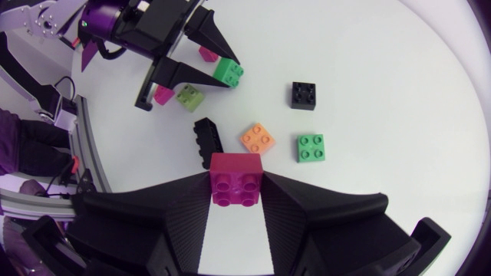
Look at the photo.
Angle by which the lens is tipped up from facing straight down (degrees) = 17
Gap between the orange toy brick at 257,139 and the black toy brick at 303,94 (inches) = 2
